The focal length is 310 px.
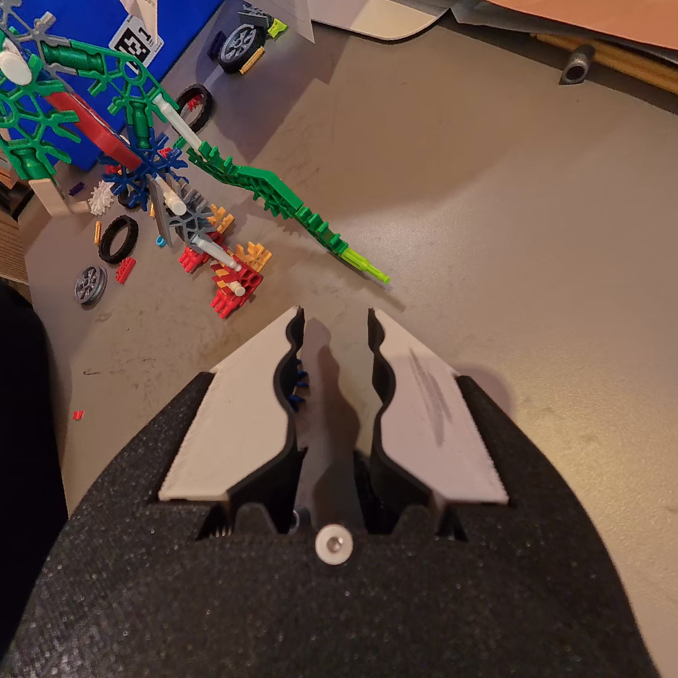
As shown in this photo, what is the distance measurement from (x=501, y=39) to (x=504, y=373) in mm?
174

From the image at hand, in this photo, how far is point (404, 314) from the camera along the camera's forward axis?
150 mm

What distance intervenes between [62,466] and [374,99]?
13.38 inches

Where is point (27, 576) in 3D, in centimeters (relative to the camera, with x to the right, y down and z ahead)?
(-20.4, 15.7, 20.0)

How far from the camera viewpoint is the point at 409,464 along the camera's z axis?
0.07 metres

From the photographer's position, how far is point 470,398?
0.09 metres

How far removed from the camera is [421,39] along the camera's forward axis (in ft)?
0.62

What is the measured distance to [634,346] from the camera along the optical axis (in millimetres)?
110

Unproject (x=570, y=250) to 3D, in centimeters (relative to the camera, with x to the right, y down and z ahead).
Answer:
(9.3, -3.5, 12.7)

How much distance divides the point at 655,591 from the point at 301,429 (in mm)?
134

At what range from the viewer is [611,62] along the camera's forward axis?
135 millimetres

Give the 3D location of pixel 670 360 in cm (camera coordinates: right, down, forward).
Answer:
(11.0, 0.8, 10.5)

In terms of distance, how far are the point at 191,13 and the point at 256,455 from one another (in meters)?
0.43

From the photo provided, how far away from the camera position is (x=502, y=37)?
0.545 ft

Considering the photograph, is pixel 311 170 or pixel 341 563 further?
pixel 311 170

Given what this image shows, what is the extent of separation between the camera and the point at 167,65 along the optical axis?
32.3 cm

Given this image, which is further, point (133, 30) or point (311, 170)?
point (133, 30)

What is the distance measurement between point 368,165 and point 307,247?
5.8 centimetres

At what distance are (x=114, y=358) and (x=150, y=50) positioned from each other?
301mm

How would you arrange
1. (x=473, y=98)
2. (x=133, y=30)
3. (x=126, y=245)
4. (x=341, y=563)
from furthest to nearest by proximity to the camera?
(x=133, y=30), (x=126, y=245), (x=473, y=98), (x=341, y=563)

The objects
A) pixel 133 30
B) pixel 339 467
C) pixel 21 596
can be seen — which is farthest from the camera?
pixel 133 30

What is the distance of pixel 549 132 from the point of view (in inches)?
5.63

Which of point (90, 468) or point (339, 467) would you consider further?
point (90, 468)
